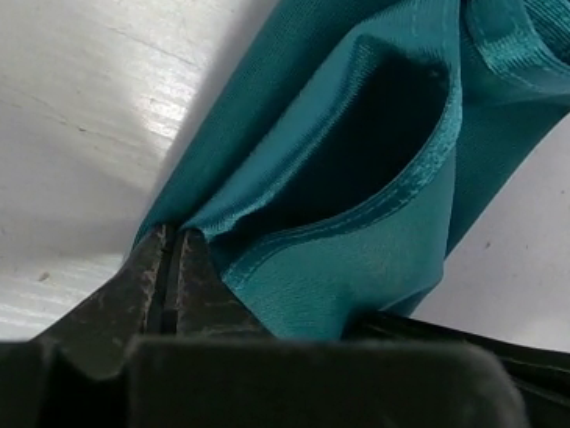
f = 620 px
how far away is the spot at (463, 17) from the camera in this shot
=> It's about 13.0cm away.
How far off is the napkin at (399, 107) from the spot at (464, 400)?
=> Around 11.1cm, point to point.
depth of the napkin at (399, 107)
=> Maybe 14.0cm.
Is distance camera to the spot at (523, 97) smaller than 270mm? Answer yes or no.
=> Yes
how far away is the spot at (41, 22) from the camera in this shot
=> The camera is 11.3cm from the spot at (41, 22).
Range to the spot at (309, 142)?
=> The camera is 13.9cm from the spot at (309, 142).
